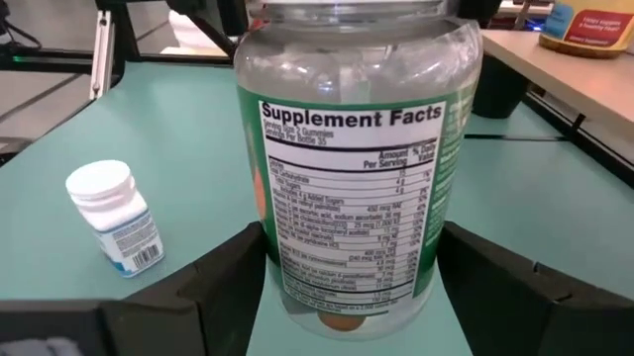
Point [454, 94] has a depth from the camera of 65 mm.
From where the picture was taken, point [401, 154] is about 67 mm away.
The distance between the lens and point [367, 92] is 60 mm.
The distance from point [454, 94] to point [277, 180] is 43 mm.
